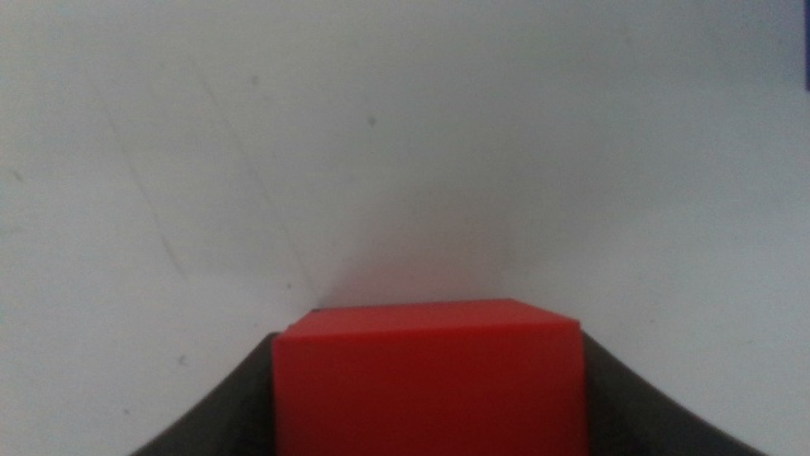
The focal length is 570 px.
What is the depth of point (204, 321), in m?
0.142
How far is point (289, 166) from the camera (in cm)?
14.7
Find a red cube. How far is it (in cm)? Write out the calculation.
Position in the image: (448, 379)
Endpoints: (275, 378), (584, 378)
Apparent size = 584 - 275 = 309 px
Physical size ≈ 5.3 cm
Distance = focal length * physical size / apparent size = 570 * 5.3 / 309 = 9.8 cm
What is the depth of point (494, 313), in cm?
12.4
